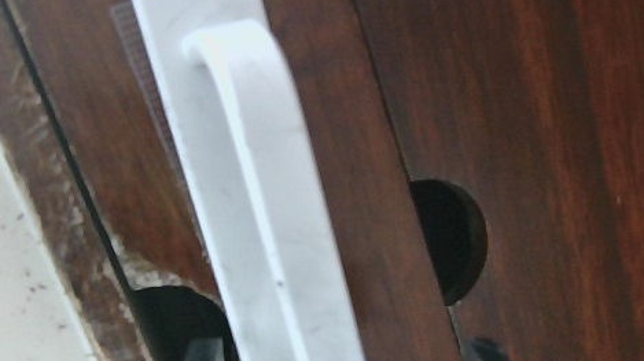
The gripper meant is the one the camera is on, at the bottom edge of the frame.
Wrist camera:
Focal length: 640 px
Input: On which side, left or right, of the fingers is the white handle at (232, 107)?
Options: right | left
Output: left
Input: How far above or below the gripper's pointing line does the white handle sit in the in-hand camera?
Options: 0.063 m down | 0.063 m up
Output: 0.063 m up
